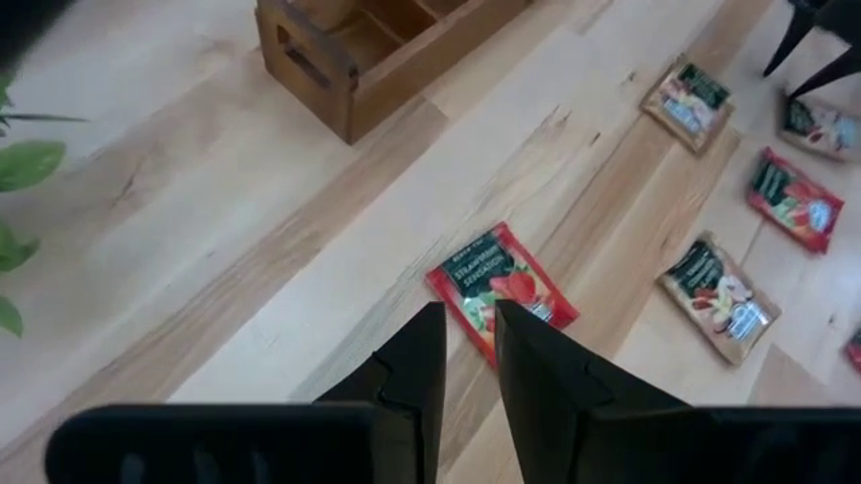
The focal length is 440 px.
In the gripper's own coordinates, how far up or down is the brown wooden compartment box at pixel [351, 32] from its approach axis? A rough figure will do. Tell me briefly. Go 9 cm up.
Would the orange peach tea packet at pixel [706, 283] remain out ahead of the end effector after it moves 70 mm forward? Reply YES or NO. YES
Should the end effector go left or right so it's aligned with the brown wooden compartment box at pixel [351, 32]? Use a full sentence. The brown wooden compartment box at pixel [351, 32] lies to the gripper's left.
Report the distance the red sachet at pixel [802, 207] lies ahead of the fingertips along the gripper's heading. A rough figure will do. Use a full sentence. The along-axis distance from the fingertips to the red sachet at pixel [802, 207] works out to 23 cm.
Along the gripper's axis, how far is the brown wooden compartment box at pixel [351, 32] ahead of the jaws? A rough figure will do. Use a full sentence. In the gripper's forward direction, the gap from the tips to the brown wooden compartment box at pixel [351, 32] measures 23 cm.
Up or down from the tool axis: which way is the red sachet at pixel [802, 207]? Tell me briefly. It's down.
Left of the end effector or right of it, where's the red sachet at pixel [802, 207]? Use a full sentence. Horizontally, the red sachet at pixel [802, 207] is offset from the gripper to the right.
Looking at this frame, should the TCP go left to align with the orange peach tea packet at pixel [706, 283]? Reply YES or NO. NO
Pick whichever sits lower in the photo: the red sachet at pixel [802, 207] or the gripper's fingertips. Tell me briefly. The gripper's fingertips are lower in the photo.
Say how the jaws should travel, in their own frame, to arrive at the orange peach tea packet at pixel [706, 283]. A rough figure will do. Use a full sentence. The gripper should go 18 cm right, 7 cm down and 17 cm forward.
